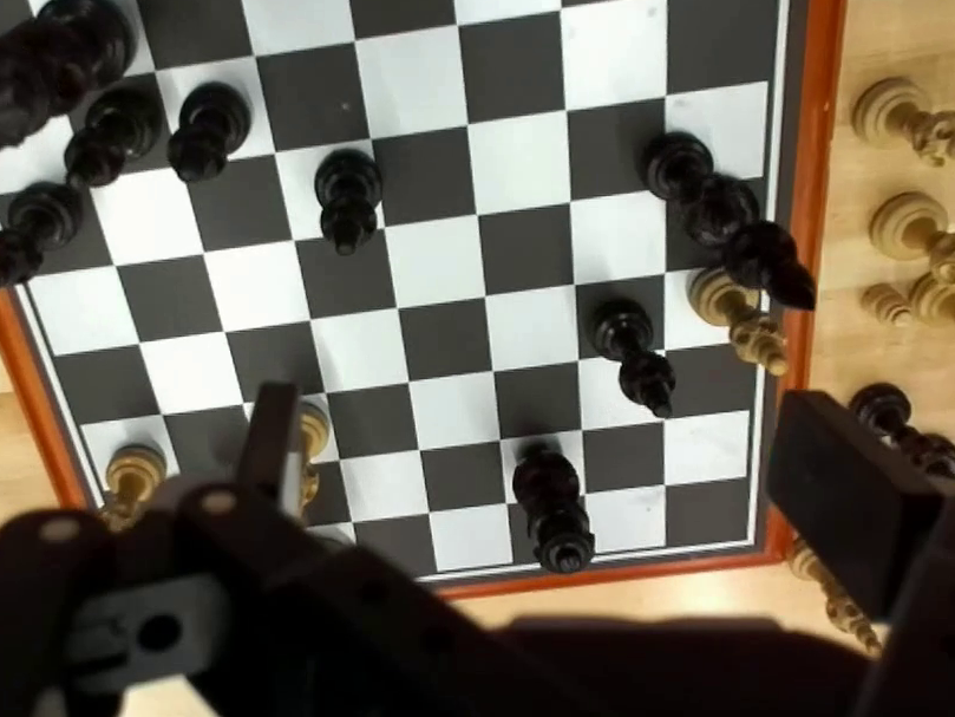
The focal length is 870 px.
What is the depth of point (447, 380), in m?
0.407
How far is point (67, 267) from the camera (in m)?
0.377
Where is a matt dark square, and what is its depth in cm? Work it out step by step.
Location: (509, 49)
Opposite edges: (464, 75), (562, 60)
Size in the image = √((562 - 464)² + (75 - 60)²) = 99 px
Physical size ≈ 3.9 cm
Distance from the camera = focal length × physical size / size in the image = 870 × 3.9 / 99 = 34.3 cm
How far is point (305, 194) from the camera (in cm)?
36.3
